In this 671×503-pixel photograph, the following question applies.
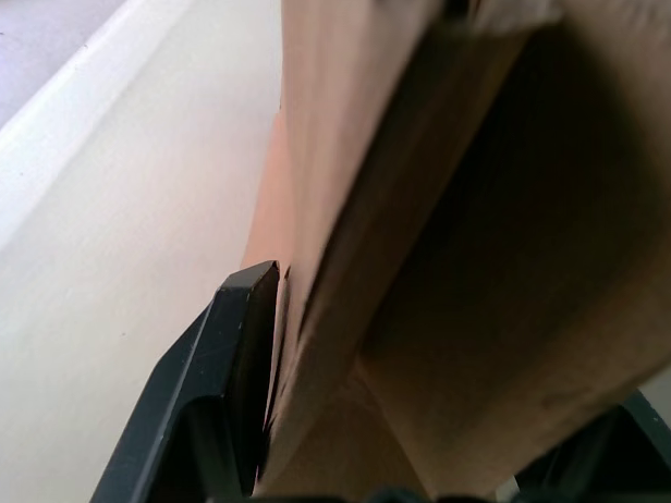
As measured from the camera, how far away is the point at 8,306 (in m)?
0.168

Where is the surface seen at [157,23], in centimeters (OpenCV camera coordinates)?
(-12.8, -16.5, 31.1)

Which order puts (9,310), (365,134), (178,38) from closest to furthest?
(365,134) → (9,310) → (178,38)

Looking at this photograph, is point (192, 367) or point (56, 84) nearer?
point (192, 367)

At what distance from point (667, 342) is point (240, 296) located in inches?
2.55

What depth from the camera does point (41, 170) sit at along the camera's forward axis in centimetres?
21.5

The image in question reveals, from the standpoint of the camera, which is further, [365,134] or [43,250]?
[43,250]

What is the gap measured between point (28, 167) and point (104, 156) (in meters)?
0.035

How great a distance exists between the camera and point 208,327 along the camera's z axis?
6.8cm

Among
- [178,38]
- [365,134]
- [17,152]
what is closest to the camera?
[365,134]

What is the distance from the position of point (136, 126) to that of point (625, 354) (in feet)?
0.818

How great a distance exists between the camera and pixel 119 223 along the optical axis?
200 millimetres

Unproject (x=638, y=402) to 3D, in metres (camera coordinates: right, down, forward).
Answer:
(0.049, 0.024, 0.068)

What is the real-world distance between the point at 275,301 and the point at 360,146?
4.0cm

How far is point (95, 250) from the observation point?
189 millimetres

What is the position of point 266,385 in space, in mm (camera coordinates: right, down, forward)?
(-12, 23, 74)

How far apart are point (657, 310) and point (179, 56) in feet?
0.980

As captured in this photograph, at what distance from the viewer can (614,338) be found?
63 mm

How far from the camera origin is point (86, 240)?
192 mm

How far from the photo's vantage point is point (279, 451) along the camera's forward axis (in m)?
0.069

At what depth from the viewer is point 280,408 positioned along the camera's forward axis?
0.219 feet

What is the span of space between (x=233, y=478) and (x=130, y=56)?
11.62 inches

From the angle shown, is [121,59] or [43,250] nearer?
[43,250]
